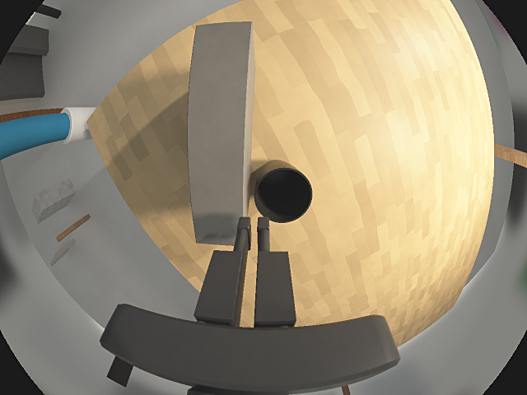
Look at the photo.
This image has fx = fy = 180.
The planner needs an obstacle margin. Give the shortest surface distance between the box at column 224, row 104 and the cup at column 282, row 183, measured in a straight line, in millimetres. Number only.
8
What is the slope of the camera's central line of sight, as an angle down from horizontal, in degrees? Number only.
69
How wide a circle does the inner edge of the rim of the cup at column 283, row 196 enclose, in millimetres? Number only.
62
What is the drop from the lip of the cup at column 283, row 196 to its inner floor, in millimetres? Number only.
96
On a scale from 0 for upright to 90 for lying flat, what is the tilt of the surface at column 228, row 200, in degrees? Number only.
90
